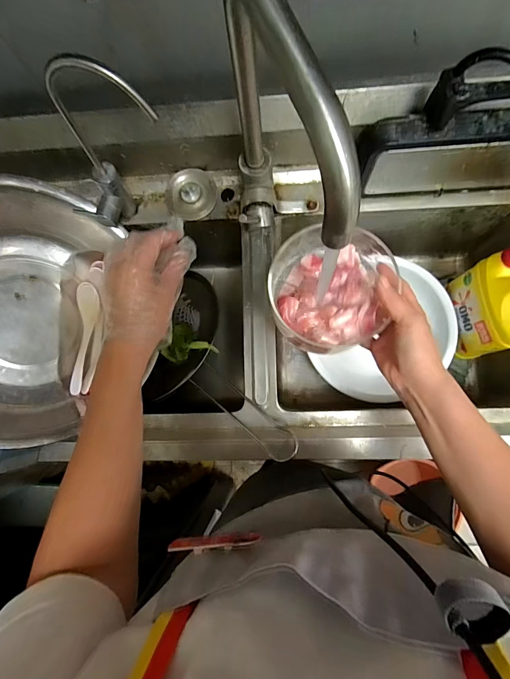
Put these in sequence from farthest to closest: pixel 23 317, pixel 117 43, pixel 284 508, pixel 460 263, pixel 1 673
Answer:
1. pixel 460 263
2. pixel 23 317
3. pixel 117 43
4. pixel 284 508
5. pixel 1 673

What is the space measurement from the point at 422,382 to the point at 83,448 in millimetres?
324

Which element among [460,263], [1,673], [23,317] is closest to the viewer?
[1,673]

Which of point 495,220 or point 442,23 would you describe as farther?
point 495,220

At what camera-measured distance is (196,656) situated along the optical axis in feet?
0.62

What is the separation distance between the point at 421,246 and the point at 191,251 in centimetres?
53.5

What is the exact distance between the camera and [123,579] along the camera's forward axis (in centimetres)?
30.2

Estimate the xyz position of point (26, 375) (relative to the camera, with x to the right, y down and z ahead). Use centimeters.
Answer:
(-37.6, 6.0, 55.0)

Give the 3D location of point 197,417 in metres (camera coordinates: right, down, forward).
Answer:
(-0.090, 0.121, 0.521)

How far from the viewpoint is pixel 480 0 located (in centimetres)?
44.6

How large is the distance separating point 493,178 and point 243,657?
63.6 cm

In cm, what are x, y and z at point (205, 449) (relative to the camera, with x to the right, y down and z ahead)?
(-7.7, 17.1, 51.9)

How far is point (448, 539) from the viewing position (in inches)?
12.20

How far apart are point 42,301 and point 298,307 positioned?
0.46 meters

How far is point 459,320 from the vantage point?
1.973 ft

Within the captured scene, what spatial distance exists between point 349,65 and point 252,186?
0.27 meters

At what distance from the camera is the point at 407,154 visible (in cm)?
44.0

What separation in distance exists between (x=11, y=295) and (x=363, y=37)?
26.65 inches

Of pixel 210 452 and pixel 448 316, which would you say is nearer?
pixel 210 452

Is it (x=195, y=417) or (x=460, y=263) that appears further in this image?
(x=460, y=263)

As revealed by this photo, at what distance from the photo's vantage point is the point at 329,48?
0.50 meters

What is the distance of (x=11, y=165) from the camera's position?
0.57 m

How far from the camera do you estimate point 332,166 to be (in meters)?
0.20
